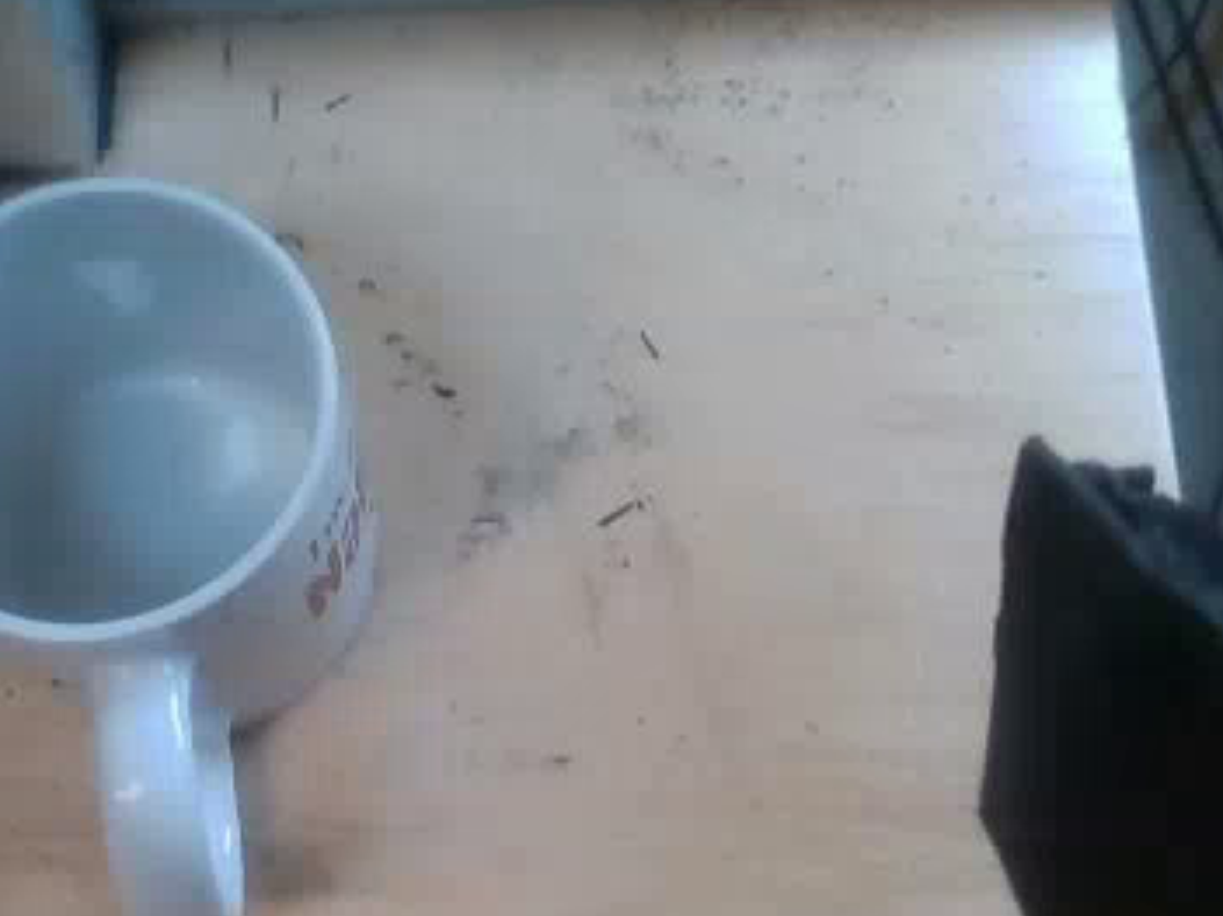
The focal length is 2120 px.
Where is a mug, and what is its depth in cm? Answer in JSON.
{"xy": [102, 419], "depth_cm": 44.6}
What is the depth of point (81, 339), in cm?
41.9
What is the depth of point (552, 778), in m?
0.420
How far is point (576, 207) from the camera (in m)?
0.471
